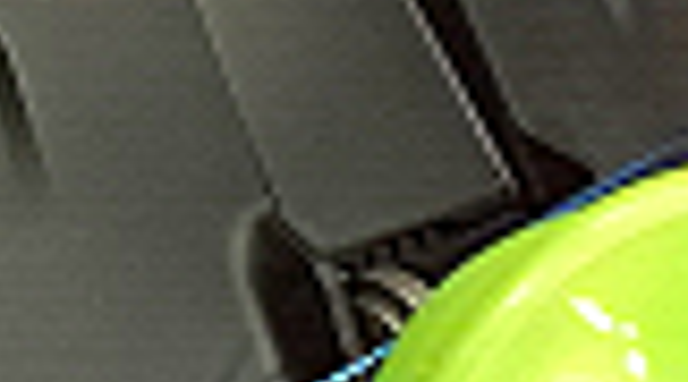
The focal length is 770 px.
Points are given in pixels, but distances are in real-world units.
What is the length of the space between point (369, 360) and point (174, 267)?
11.9 cm

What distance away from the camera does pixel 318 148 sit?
0.52 meters

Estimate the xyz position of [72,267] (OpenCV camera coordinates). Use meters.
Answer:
(-0.149, 0.042, 0.406)

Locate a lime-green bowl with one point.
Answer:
(658, 369)

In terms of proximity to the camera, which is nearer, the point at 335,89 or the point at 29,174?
the point at 29,174

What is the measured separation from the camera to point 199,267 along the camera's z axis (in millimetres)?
432

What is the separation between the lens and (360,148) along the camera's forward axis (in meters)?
0.54

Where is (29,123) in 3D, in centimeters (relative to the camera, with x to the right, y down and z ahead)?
(-17.8, -3.9, 41.6)

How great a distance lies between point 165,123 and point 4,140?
9.4 cm

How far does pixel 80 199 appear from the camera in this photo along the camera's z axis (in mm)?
417

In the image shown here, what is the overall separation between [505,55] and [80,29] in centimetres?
29.7

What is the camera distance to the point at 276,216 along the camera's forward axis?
0.46 meters

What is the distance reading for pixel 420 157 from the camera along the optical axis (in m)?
0.55

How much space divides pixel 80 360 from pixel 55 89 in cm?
15.6

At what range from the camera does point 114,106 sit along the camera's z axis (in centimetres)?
43.9

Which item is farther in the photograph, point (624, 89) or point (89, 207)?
point (624, 89)

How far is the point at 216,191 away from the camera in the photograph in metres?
0.45
